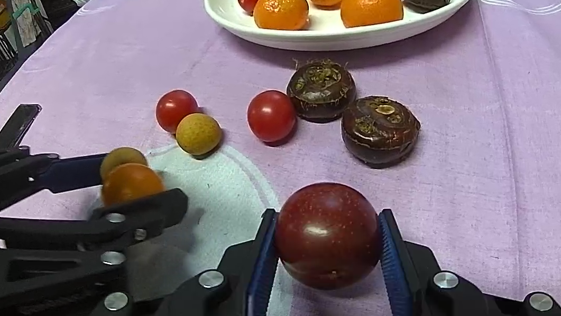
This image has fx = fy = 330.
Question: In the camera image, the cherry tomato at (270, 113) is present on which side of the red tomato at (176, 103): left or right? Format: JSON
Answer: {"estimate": "right"}

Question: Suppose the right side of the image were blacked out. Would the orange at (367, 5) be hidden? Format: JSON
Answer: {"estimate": "yes"}

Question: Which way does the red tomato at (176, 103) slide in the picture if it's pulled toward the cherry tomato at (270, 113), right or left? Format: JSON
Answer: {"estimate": "right"}

